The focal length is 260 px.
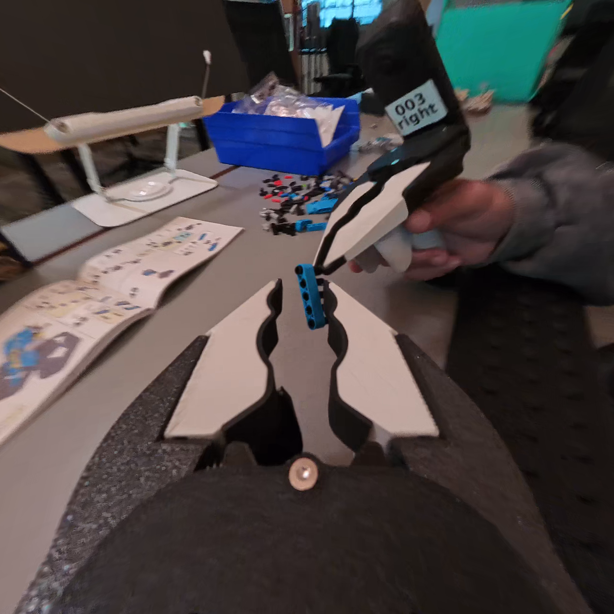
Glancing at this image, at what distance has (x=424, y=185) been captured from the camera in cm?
16.0

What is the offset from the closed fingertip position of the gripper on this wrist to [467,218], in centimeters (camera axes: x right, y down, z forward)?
(12.3, -5.4, 4.5)

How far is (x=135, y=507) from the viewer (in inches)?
1.96

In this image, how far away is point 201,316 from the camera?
26.9 cm

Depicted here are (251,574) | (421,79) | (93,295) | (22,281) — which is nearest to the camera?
(251,574)

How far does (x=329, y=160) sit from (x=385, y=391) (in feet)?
1.796

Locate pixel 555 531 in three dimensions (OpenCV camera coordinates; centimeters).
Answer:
(12.3, 11.1, 12.8)

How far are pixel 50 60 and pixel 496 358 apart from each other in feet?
1.841

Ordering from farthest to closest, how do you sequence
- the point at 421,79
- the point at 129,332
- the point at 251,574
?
the point at 129,332, the point at 421,79, the point at 251,574

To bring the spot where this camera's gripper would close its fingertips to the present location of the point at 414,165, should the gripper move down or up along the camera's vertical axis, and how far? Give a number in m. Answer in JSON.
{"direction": "up", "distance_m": 0.089}

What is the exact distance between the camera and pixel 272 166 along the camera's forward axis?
563mm

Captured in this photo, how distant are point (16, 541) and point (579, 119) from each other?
150.8 cm

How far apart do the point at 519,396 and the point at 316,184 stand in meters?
0.450

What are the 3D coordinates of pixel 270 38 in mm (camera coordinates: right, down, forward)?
(-196, -1433, 1377)

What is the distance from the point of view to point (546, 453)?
0.498 ft

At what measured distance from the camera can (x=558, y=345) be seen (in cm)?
20.3

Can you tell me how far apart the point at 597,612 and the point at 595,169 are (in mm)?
299

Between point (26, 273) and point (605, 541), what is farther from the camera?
point (26, 273)

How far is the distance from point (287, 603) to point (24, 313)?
36.2cm

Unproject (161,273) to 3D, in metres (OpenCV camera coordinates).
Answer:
(-0.169, -0.039, 0.298)

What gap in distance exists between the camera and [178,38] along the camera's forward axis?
384mm

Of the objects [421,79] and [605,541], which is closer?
[605,541]

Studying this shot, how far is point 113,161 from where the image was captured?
2.706 meters

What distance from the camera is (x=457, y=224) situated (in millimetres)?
200

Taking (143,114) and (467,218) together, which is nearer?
(467,218)

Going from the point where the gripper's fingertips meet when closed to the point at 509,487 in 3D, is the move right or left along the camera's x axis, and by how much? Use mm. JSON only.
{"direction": "right", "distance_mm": 42}

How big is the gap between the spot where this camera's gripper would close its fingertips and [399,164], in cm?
12.6
